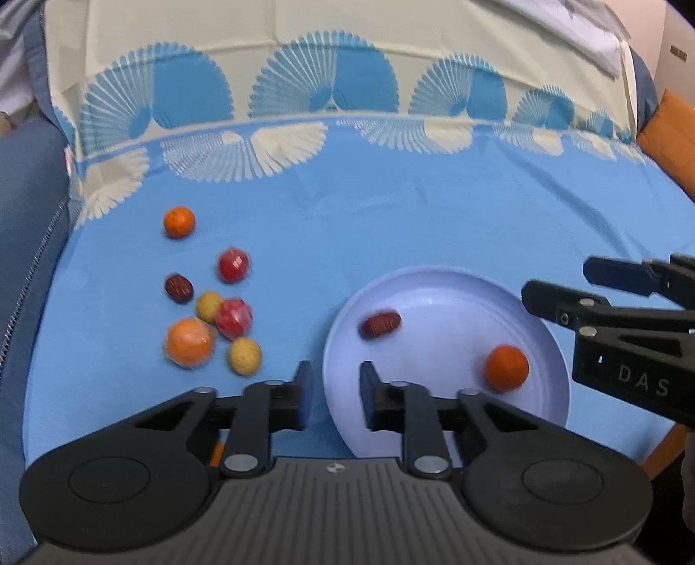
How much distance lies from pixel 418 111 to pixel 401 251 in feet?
1.317

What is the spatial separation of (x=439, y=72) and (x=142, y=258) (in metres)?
0.614

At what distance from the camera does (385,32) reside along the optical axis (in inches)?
17.38

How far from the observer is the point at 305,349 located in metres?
0.258

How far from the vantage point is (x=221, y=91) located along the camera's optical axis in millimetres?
426

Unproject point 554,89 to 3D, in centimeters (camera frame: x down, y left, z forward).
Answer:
(-53.4, -57.4, 58.9)

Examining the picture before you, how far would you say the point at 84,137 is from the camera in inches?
14.00

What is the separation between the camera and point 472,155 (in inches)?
19.27

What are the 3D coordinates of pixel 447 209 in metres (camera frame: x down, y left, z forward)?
(-0.103, -0.137, 0.384)

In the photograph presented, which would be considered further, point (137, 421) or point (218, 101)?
point (218, 101)

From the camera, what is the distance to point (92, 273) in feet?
0.972

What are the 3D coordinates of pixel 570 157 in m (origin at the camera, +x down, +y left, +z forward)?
(-0.306, -0.535, 0.557)

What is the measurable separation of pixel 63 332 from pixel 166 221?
0.557ft

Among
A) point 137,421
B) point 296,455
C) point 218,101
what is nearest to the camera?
point 137,421

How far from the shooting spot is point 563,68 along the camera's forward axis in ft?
1.819

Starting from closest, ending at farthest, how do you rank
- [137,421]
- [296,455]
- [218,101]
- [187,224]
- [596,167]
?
[137,421] → [296,455] → [187,224] → [218,101] → [596,167]

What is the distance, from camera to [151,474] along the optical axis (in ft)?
0.164

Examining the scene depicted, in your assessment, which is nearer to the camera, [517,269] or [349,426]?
[349,426]

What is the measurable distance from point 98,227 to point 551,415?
554 mm

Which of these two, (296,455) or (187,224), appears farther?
(187,224)

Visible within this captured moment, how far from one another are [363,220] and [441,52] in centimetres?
44.6

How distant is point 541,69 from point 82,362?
102.5 centimetres

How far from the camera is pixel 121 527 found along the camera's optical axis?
1.35 inches
